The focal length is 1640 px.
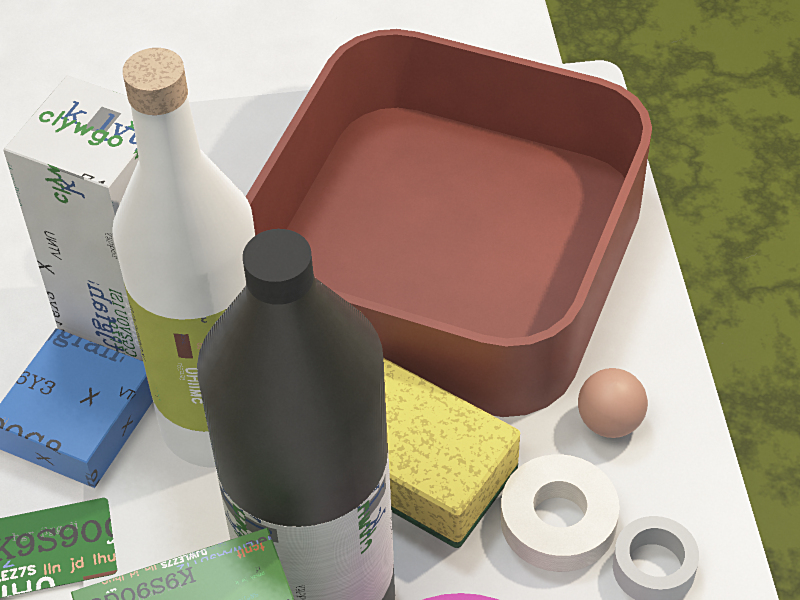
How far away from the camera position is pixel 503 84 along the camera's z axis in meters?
1.144

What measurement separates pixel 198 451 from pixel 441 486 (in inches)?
6.10

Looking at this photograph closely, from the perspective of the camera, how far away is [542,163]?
3.812 feet

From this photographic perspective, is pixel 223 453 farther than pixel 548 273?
No

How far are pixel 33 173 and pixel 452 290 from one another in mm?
300

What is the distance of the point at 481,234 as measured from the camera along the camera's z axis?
1122 mm

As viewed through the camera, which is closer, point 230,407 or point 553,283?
point 230,407

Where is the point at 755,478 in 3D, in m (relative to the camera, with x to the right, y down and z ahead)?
(0.375, 0.188, 1.732)

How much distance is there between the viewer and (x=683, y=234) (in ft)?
6.373

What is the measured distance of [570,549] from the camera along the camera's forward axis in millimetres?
951

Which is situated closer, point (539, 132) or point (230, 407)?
point (230, 407)

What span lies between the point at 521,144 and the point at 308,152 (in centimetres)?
15.7

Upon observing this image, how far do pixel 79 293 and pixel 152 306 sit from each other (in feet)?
0.425

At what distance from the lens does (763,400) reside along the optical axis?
179.3 cm

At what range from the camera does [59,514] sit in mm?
994

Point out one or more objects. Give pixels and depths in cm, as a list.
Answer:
- box (74, 407): 100.8 cm
- ball (612, 402): 99.0 cm

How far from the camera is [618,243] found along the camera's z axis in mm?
1067

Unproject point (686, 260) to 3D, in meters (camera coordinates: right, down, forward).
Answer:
(0.334, -0.046, 1.918)
